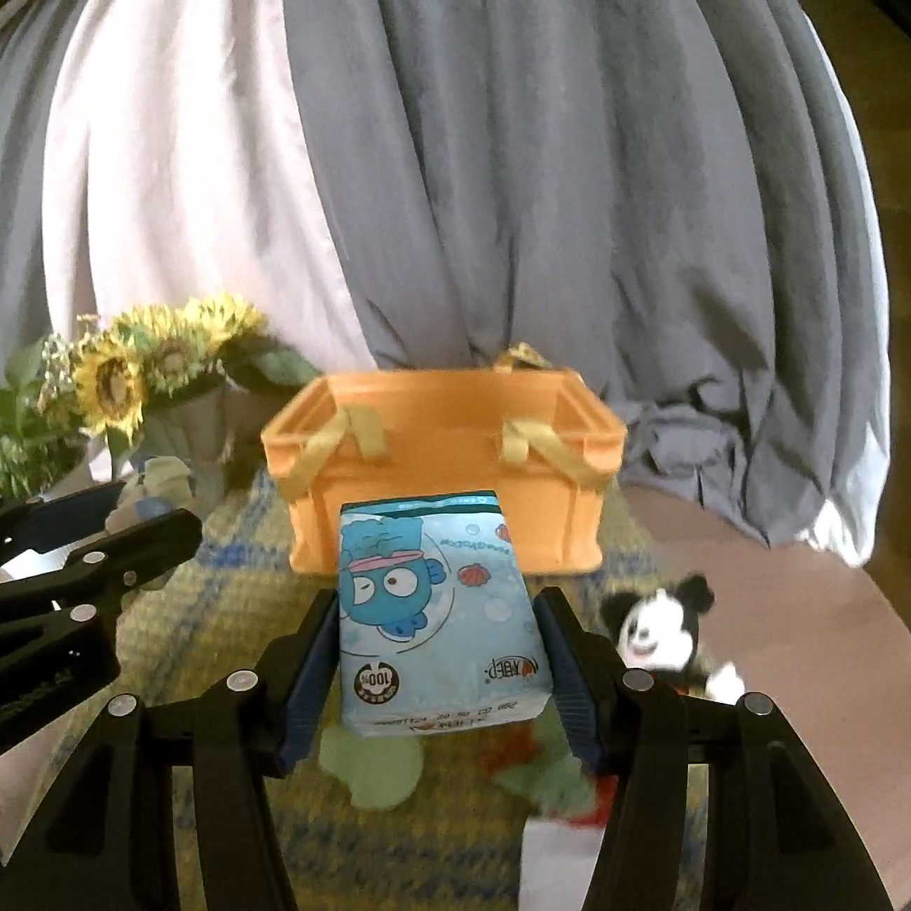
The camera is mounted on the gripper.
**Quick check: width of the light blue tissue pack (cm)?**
Approx. 4.9 centimeters

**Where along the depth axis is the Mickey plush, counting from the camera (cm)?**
Approx. 24.6 centimeters

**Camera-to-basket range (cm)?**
Approx. 32.3 centimeters

